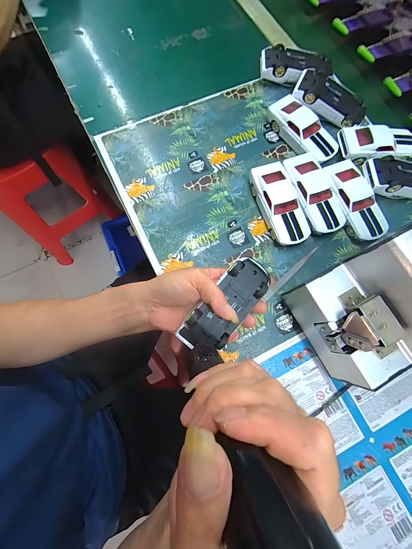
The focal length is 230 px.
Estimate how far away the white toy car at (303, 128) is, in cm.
37.9
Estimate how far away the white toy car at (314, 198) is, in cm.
35.3
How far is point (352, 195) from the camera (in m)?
0.33
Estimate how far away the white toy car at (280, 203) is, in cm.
34.9
